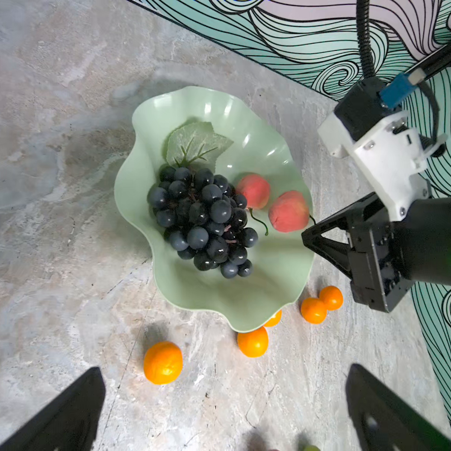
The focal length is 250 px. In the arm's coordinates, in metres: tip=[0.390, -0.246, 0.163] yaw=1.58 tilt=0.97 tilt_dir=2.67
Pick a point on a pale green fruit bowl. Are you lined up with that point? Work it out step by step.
Pale green fruit bowl: at (261, 288)
Where the gripper would land if lowered straight down: (122, 353)
Error right in the picture ≈ 0.119 m
Error up in the picture ≈ 0.054 m
Picture right, in the arm's axes = (cos(yaw), sin(yaw)) = (cos(1.58), sin(1.58)) = (-0.009, 1.000)
Picture up, in the arm's axes = (-sin(yaw), cos(yaw)) = (-1.000, -0.009)
Move = error right · picture right + error up · picture up = 0.119 · (-0.009, 1.000) + 0.054 · (-1.000, -0.009) = (-0.055, 0.119) m
Goal = tip + move = (0.390, -0.246) + (-0.055, 0.119) = (0.335, -0.127) m
Distance to move = √((-0.055)² + 0.119²) = 0.131 m
Lined up (within 0.02 m)? 0.131 ≥ 0.02, so no
